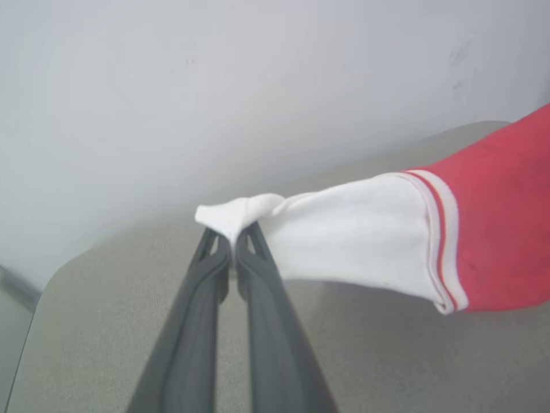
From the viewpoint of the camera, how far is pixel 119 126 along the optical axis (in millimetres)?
575

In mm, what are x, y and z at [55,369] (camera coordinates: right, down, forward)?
(-307, 231, 355)

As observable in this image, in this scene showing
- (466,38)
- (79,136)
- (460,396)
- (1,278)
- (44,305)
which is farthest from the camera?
(466,38)

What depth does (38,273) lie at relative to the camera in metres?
0.720

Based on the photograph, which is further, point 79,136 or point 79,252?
point 79,252

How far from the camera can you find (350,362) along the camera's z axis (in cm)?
33.6

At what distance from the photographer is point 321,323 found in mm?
368

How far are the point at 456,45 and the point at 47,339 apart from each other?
3.664 feet

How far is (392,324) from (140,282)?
37.8cm

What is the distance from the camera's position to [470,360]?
33.4 centimetres

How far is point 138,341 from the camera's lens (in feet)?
1.214

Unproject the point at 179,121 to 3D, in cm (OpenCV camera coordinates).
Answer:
(-22.1, -19.6, 61.7)

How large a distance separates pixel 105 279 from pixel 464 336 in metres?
0.532

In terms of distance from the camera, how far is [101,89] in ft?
1.713

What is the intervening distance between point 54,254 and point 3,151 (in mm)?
318

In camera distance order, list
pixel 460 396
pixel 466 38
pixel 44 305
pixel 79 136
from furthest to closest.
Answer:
1. pixel 466 38
2. pixel 79 136
3. pixel 44 305
4. pixel 460 396

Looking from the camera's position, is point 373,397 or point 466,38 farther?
point 466,38

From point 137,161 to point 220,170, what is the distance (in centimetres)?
20.9

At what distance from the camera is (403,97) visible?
801 mm

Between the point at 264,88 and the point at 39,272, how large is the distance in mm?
801

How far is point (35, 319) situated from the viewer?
1.414ft

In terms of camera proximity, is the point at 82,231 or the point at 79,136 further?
the point at 82,231

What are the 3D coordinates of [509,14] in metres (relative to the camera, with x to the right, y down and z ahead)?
(0.639, -0.522, 0.774)
